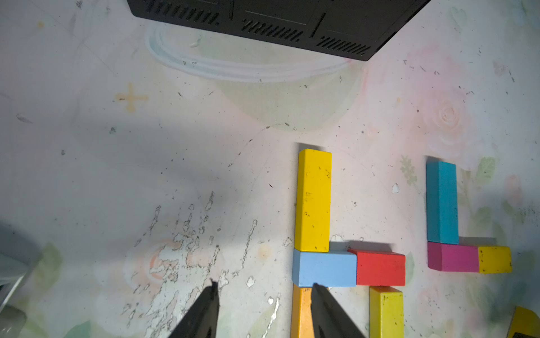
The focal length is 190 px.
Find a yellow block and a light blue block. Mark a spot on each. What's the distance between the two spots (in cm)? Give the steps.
Yellow block: pixel (312, 233), depth ≈ 17.5 cm
Light blue block: pixel (329, 269), depth ≈ 17.5 cm
Difference across the image ≈ 3.5 cm
Depth difference = 17.5 − 17.5 = 0.0 cm
Straight-line distance = √(difference across the image² + depth difference²) = √(3.5² + 0.0²) = 3.5 cm
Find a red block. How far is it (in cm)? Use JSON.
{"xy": [379, 266], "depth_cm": 19.0}
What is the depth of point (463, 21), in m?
0.28
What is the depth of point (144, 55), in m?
0.17
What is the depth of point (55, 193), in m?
0.14
